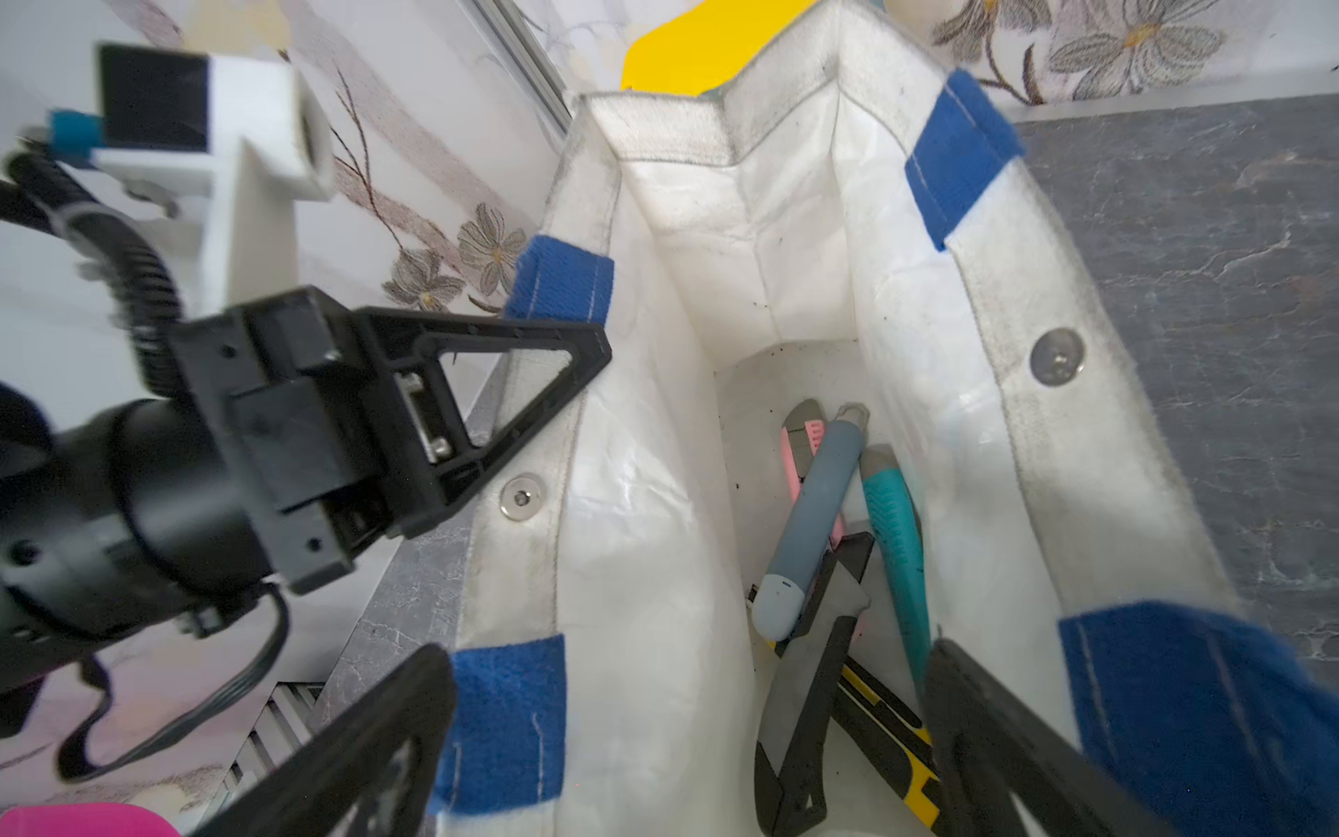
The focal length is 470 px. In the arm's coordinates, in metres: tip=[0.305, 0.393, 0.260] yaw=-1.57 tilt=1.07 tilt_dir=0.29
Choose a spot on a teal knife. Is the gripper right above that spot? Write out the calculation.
Teal knife: at (898, 551)
Spot straight below the gripper: (863, 697)
Error right in the image ≈ 0.034 m
Error up in the image ≈ 0.071 m
Image right, in the arm's axes = (cos(yaw), sin(yaw)) = (cos(-1.57), sin(-1.57)) = (0.001, -1.000)
Image up, in the arm's axes = (-sin(yaw), cos(yaw)) = (1.000, 0.001)
Move = error right * image right + error up * image up = 0.034 * (0.001, -1.000) + 0.071 * (1.000, 0.001) = (0.071, -0.034) m
New position = tip + move = (0.305, 0.393) + (0.071, -0.034) = (0.376, 0.359) m
Distance to move = sqrt(0.071^2 + (-0.034)^2) = 0.079 m
Lined up (within 0.02 m)? 0.079 >= 0.02, so no
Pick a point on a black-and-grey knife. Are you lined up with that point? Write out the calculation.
Black-and-grey knife: at (804, 697)
Spot straight below the gripper: (863, 697)
Error right in the image ≈ -0.023 m
Error up in the image ≈ 0.000 m
Image right, in the arm's axes = (cos(yaw), sin(yaw)) = (cos(-1.57), sin(-1.57)) = (0.001, -1.000)
Image up, in the arm's axes = (-sin(yaw), cos(yaw)) = (1.000, 0.001)
Move = error right * image right + error up * image up = -0.023 * (0.001, -1.000) + 0.000 * (1.000, 0.001) = (0.000, 0.023) m
New position = tip + move = (0.305, 0.393) + (0.000, 0.023) = (0.305, 0.416) m
Distance to move = sqrt(0.000^2 + 0.023^2) = 0.023 m
Lined up (within 0.02 m)? 0.023 >= 0.02, so no
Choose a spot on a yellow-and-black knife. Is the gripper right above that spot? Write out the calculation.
Yellow-and-black knife: at (884, 732)
Spot straight below the gripper: (863, 697)
Error right in the image ≈ 0.009 m
Error up in the image ≈ -0.015 m
Image right, in the arm's axes = (cos(yaw), sin(yaw)) = (cos(-1.57), sin(-1.57)) = (0.001, -1.000)
Image up, in the arm's axes = (-sin(yaw), cos(yaw)) = (1.000, 0.001)
Move = error right * image right + error up * image up = 0.009 * (0.001, -1.000) + (-0.015) * (1.000, 0.001) = (-0.015, -0.009) m
New position = tip + move = (0.305, 0.393) + (-0.015, -0.009) = (0.290, 0.384) m
Distance to move = sqrt((-0.015)^2 + (-0.009)^2) = 0.017 m
Lined up (within 0.02 m)? 0.017 < 0.02, so yes
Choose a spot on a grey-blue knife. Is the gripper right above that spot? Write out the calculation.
Grey-blue knife: at (811, 523)
Spot straight below the gripper: (863, 697)
Error right in the image ≈ -0.011 m
Error up in the image ≈ 0.088 m
Image right, in the arm's axes = (cos(yaw), sin(yaw)) = (cos(-1.57), sin(-1.57)) = (0.001, -1.000)
Image up, in the arm's axes = (-sin(yaw), cos(yaw)) = (1.000, 0.001)
Move = error right * image right + error up * image up = -0.011 * (0.001, -1.000) + 0.088 * (1.000, 0.001) = (0.088, 0.011) m
New position = tip + move = (0.305, 0.393) + (0.088, 0.011) = (0.393, 0.404) m
Distance to move = sqrt(0.088^2 + 0.011^2) = 0.089 m
Lined up (within 0.02 m)? 0.089 >= 0.02, so no
